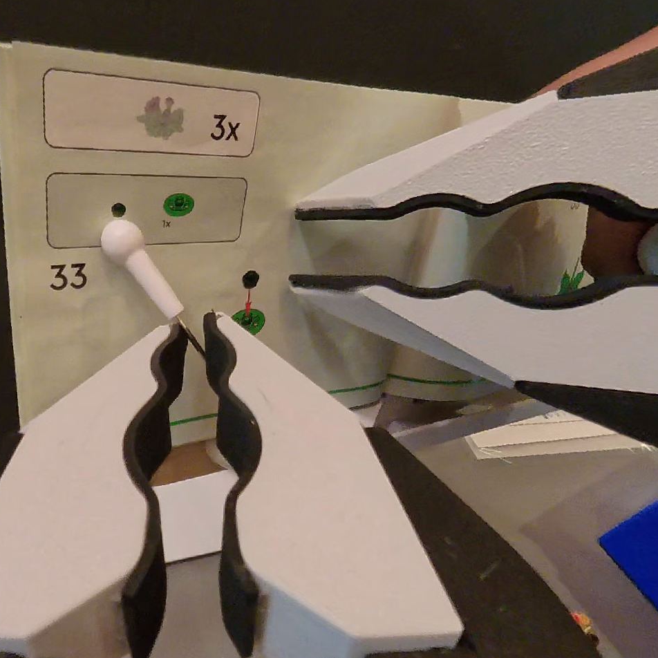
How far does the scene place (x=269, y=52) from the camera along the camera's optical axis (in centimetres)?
14.3

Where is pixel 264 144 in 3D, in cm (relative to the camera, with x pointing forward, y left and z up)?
(15.0, 2.0, 4.8)

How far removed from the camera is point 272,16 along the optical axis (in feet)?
0.462

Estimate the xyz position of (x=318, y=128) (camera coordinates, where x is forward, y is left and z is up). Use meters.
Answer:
(0.160, 0.006, 0.054)

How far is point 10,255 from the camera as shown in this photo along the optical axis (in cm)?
11.5

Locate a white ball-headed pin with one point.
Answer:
(137, 267)

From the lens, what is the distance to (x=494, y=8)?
0.602 feet

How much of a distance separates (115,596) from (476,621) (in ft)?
0.143

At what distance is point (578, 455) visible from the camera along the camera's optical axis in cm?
52.9

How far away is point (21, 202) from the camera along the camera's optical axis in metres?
0.113

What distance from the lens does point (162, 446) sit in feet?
0.327

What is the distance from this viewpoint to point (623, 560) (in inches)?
17.58

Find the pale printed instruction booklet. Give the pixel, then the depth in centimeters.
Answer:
(312, 141), 16.0 centimeters
